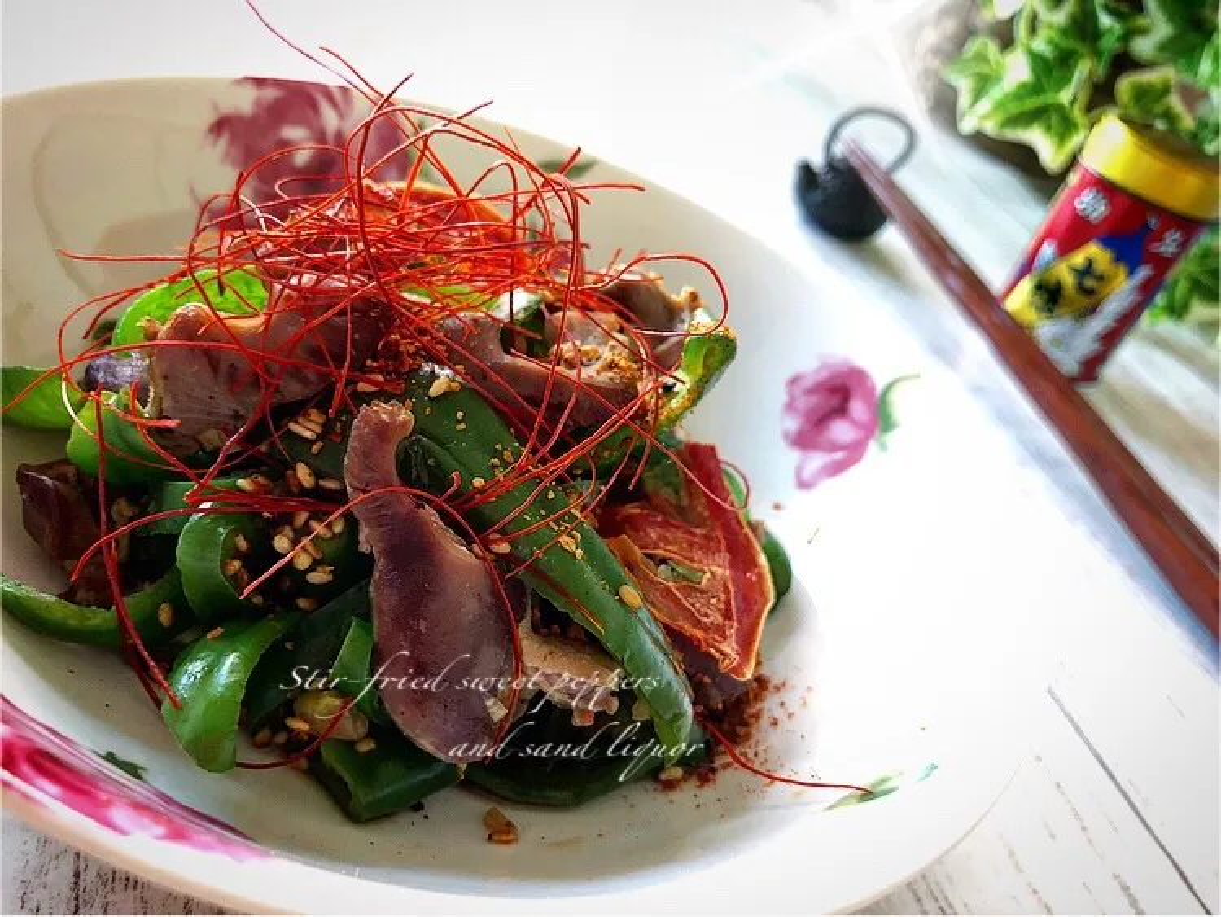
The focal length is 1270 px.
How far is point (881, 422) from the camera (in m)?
0.239
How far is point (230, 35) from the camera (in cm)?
32.8
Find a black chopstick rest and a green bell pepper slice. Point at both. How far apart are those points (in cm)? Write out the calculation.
Black chopstick rest: pixel (845, 184), depth: about 36.6 cm
Green bell pepper slice: pixel (554, 561), depth: about 18.7 cm
Difference across the image: about 12.1 cm
Depth difference = 36.6 - 18.7 = 17.9 cm
Total distance = sqrt(difference across the image^2 + depth difference^2) = sqrt(12.1^2 + 17.9^2) = 21.6 cm
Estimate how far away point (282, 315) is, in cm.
19.1
